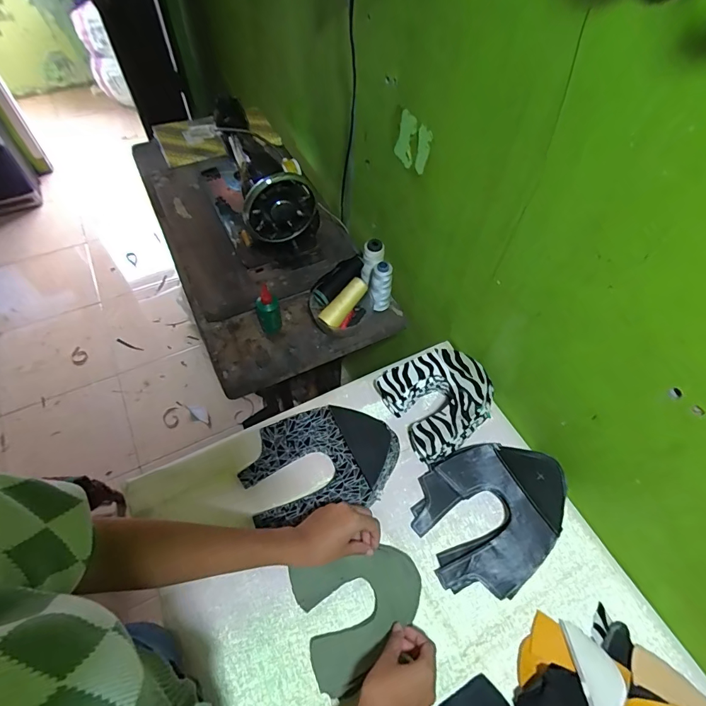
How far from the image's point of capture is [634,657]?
53.4cm

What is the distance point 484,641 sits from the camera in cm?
54.3

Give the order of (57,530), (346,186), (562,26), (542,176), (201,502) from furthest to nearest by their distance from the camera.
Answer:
(346,186)
(201,502)
(542,176)
(562,26)
(57,530)

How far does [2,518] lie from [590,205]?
0.57 metres

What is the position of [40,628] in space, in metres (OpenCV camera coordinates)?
(-0.158, 0.139, 0.206)

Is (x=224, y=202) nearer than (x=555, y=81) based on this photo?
No

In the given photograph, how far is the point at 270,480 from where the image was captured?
0.65m

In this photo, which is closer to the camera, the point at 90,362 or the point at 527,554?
the point at 527,554

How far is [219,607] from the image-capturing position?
550 millimetres

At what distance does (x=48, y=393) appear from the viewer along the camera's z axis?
1463mm

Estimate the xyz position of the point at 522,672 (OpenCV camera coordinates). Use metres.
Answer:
(0.218, 0.410, 0.523)

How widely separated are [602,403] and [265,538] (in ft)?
1.47

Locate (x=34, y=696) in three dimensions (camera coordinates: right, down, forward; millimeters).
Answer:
(-151, 163, 193)

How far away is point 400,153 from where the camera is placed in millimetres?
710

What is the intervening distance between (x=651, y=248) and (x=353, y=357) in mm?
917

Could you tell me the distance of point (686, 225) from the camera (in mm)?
356

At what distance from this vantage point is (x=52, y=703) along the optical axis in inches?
7.82

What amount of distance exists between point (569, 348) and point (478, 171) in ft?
0.91

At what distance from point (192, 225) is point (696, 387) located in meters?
0.94

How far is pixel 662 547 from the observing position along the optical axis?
505mm

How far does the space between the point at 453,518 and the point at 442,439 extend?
120mm

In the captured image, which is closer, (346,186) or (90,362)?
(346,186)

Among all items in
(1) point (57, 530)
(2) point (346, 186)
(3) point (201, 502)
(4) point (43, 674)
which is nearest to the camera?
(4) point (43, 674)
